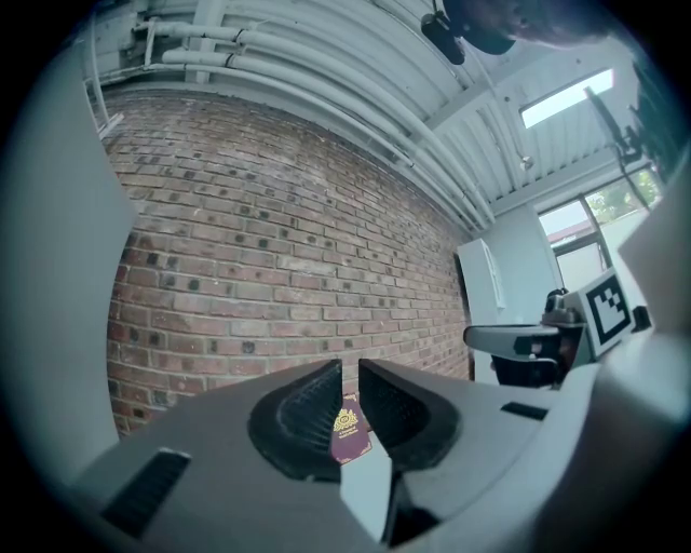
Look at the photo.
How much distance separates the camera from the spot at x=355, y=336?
Estimated at 0.647m.
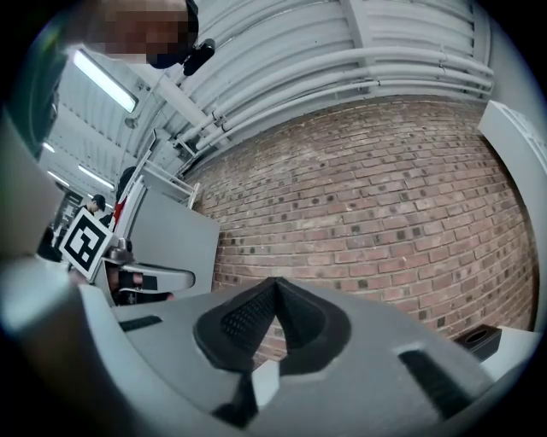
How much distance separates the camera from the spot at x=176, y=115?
Estimated at 1.279m.
